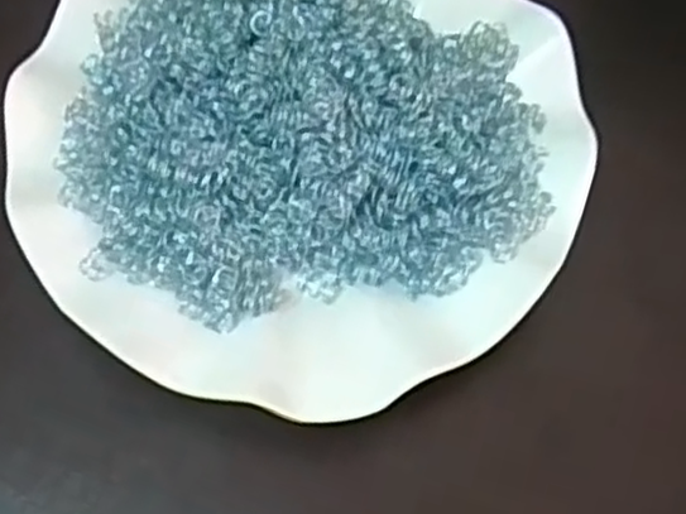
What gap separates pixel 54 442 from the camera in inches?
11.11

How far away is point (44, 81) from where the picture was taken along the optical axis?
30.2 centimetres

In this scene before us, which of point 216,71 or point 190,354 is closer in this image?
point 190,354

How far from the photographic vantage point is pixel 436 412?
291 mm

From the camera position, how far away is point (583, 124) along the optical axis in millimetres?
300

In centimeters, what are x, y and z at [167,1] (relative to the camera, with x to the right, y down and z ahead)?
(-6.1, -8.7, 31.4)

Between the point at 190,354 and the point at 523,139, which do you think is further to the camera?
the point at 523,139

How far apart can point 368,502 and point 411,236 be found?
0.281 ft

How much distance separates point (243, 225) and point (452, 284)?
0.069m

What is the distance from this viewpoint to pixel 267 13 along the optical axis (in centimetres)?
30.3

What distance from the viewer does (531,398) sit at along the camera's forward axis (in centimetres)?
29.2

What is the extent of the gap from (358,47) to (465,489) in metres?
0.146

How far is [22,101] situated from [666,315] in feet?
0.742

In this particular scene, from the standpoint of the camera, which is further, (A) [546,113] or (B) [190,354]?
(A) [546,113]

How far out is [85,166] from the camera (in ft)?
0.958

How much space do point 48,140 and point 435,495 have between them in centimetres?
17.1

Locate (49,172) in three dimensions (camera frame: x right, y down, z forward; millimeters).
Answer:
(-95, -27, 291)

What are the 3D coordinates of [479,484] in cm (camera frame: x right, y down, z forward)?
(4.4, 7.3, 28.6)

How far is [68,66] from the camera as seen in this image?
0.306 meters

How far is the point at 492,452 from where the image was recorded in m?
0.288
